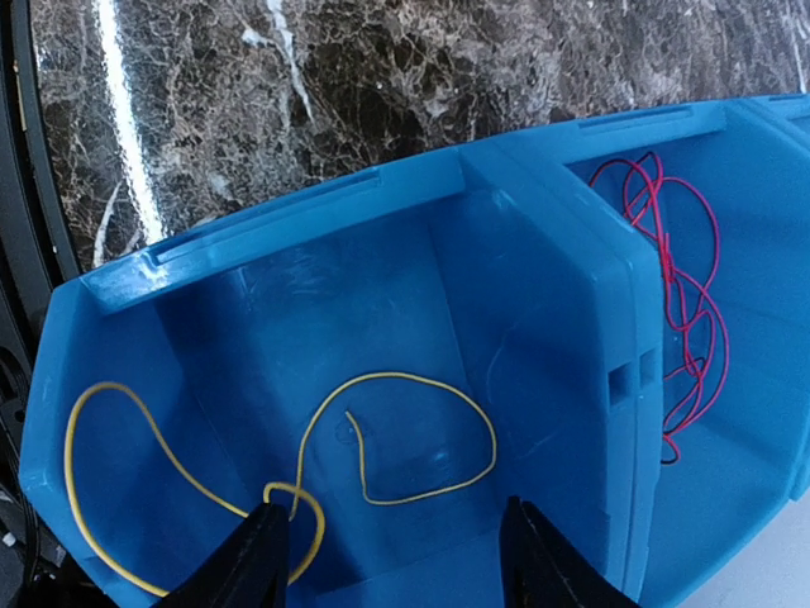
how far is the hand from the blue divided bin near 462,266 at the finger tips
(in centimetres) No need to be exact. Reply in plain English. Looks like 10 centimetres.
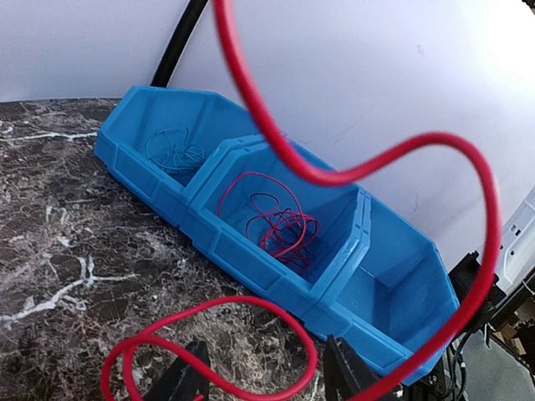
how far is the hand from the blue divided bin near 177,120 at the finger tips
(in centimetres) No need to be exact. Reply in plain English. Looks like 39 centimetres.
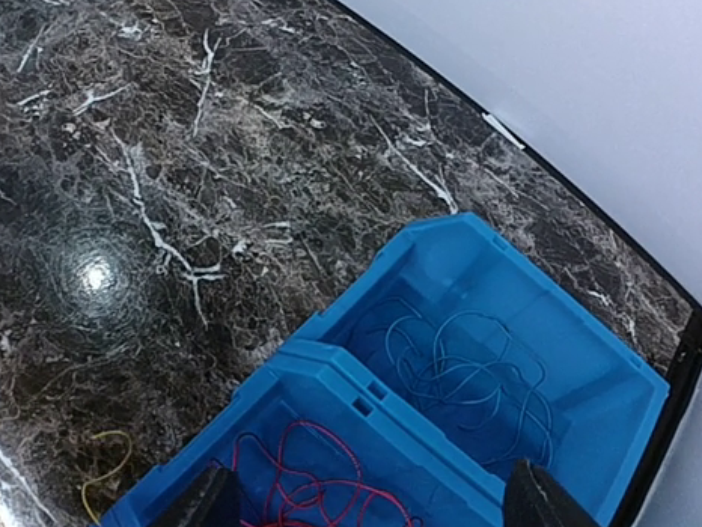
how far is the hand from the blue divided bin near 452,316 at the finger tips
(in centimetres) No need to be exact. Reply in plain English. Looks like 33 centimetres.
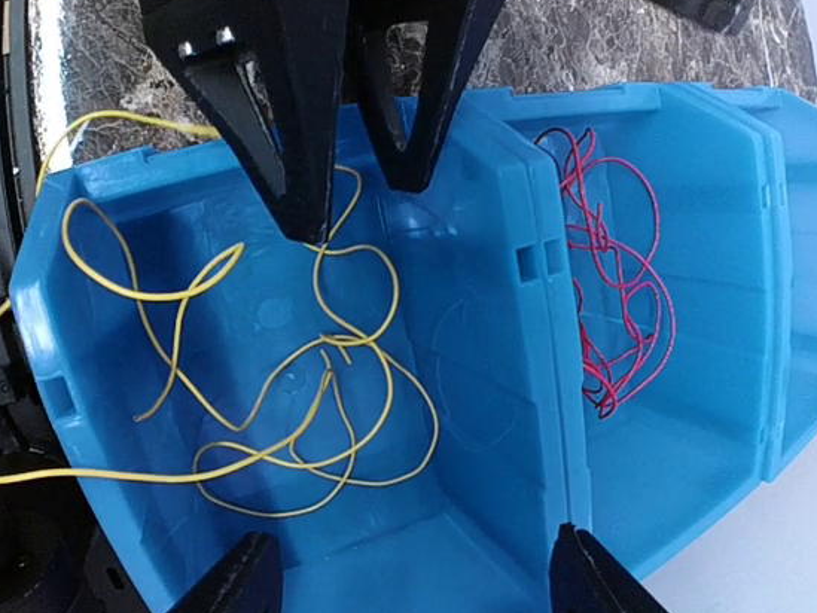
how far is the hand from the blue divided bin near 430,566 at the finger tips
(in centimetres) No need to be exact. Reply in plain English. Looks like 17 centimetres.
